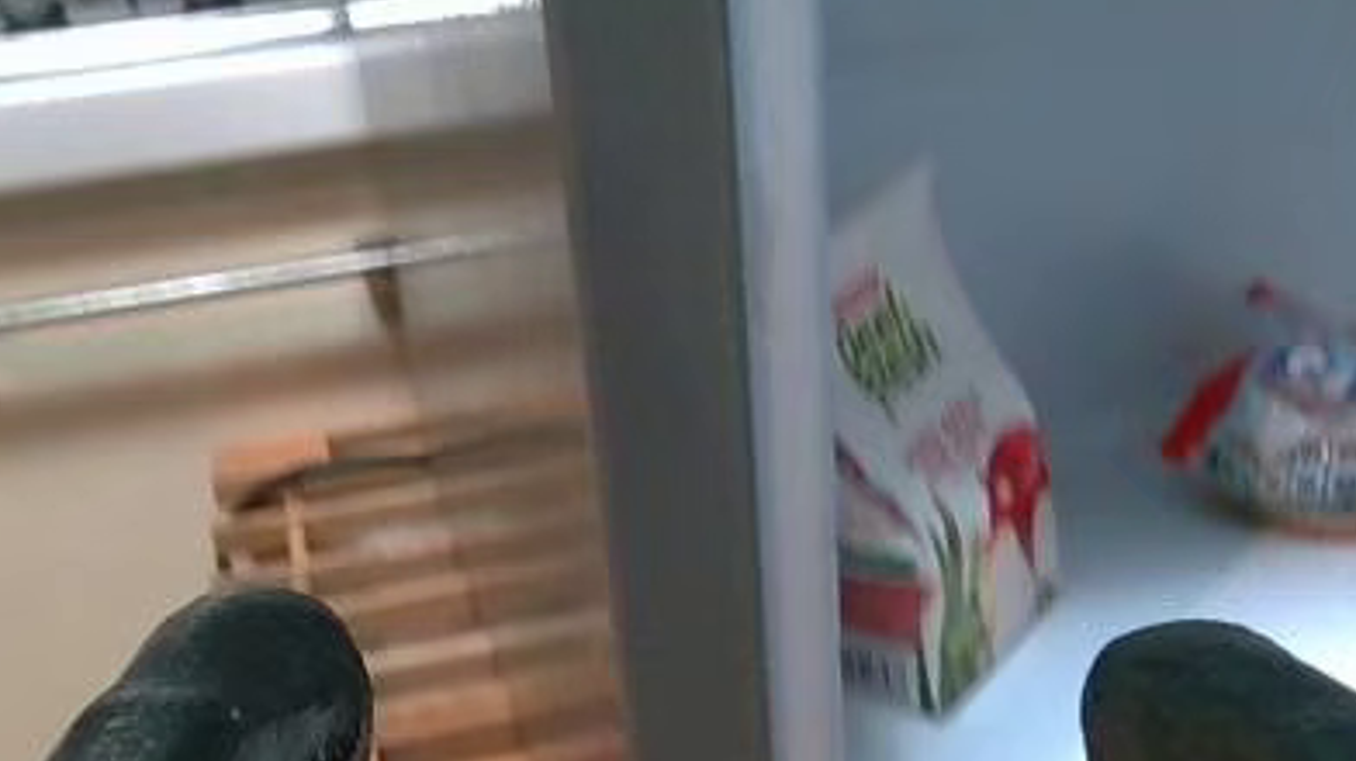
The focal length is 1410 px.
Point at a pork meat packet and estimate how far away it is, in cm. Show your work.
Location: (935, 427)
Edges: (936, 205), (952, 703)
Size in pixels = sqrt((952 - 936)**2 + (703 - 205)**2) = 498 px
Physical size ~ 11.8 cm
Distance from the camera = focal length * physical size / size in pixels = 1410 * 11.8 / 498 = 33.4 cm
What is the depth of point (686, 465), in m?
0.196
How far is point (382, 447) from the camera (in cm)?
61.4
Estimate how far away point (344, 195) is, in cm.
58.9
